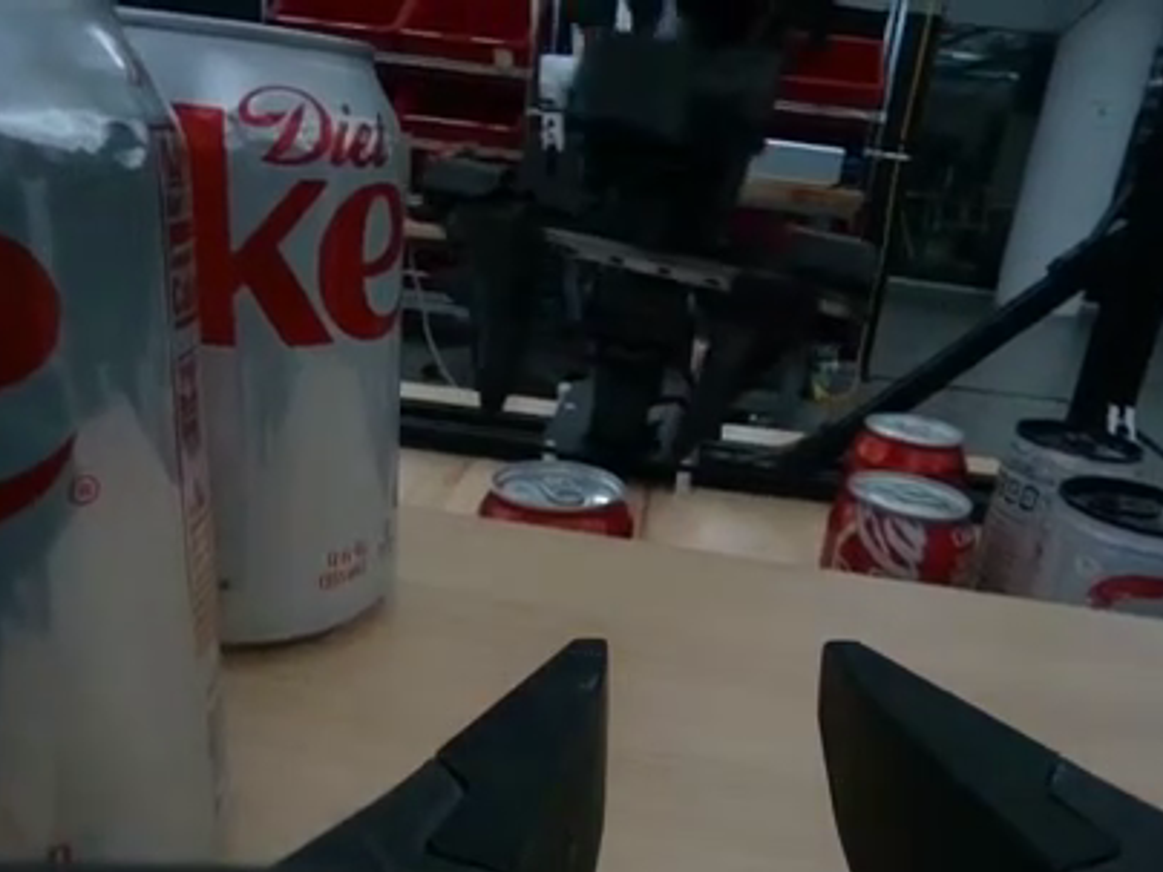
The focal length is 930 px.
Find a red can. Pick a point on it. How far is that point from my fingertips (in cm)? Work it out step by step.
Where the fingertips would meet: at (723, 688), depth ≈ 11.0 cm
Red can: at (902, 530), depth ≈ 38.7 cm
Ahead = object depth − fingertip depth = 38.7 − 11.0 = 27.7 cm
Right of the fingertips ≈ 10.0 cm
Down from the fingertips ≈ -1.7 cm
Distance = √(ahead² + right² + down²) = √(27.7² + 10.0² + (-1.7)²) = 29.5 cm
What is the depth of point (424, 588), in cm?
25.0
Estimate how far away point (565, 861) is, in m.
0.077
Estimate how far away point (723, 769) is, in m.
0.191
